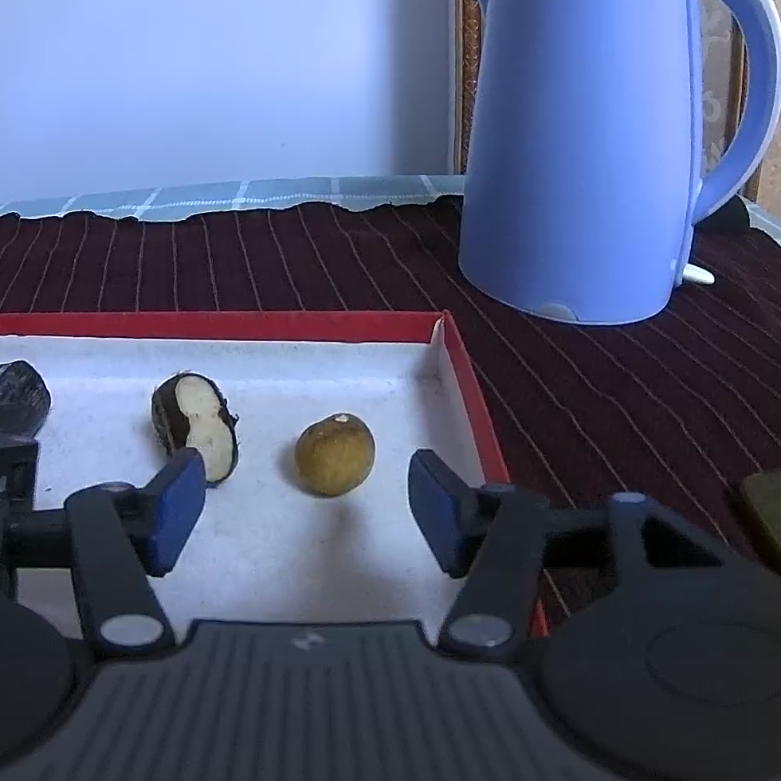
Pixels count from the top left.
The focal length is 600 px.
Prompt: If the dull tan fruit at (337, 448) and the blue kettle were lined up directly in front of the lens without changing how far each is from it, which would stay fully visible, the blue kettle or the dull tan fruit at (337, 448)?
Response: the dull tan fruit

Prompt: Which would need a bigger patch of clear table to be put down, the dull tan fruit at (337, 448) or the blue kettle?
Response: the blue kettle

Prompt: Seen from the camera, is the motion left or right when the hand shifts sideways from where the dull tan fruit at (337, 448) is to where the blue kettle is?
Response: right

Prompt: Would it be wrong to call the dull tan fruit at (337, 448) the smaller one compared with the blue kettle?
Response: no

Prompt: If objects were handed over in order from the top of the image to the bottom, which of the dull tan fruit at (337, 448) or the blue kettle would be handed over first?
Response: the blue kettle

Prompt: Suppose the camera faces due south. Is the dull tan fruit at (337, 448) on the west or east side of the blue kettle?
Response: east

